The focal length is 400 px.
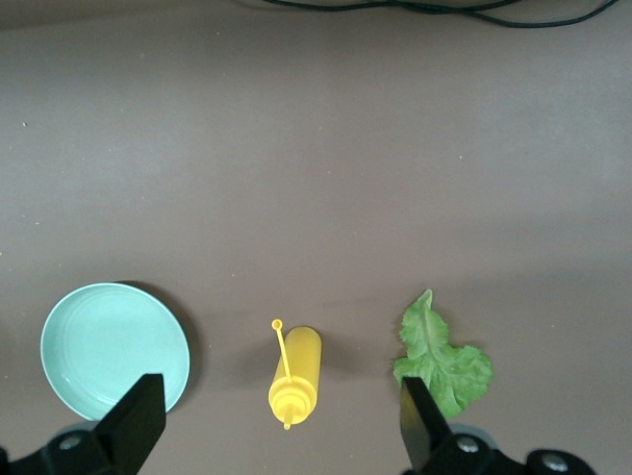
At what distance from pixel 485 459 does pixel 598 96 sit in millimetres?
514

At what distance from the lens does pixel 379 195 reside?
0.494 meters

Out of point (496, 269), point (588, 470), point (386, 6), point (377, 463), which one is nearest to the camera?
point (588, 470)

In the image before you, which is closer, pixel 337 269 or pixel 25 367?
pixel 337 269

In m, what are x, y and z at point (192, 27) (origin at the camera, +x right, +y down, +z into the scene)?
(-0.147, -0.250, 0.476)

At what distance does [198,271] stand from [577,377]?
1.666ft

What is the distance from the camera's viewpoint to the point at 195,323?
1.739 feet

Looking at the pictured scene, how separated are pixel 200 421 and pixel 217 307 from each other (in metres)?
0.167

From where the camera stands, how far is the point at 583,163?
47.8 cm

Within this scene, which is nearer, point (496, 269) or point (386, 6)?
point (386, 6)

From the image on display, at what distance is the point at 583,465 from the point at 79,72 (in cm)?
59.0

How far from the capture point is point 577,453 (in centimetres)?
53.1

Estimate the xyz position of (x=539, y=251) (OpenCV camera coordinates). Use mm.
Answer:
(276, 17, 495)

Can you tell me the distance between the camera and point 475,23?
46.0 centimetres

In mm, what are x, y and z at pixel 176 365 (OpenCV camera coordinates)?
(-185, 169, 529)

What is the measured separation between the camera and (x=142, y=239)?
0.517m

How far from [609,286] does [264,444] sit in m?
0.492

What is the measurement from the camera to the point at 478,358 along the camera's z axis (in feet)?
1.673

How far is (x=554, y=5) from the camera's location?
454 mm

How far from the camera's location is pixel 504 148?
47.9 cm

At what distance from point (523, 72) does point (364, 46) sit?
18.6 cm

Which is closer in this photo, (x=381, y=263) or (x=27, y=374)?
(x=381, y=263)

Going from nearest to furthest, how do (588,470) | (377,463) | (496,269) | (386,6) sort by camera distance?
1. (588,470)
2. (386,6)
3. (496,269)
4. (377,463)
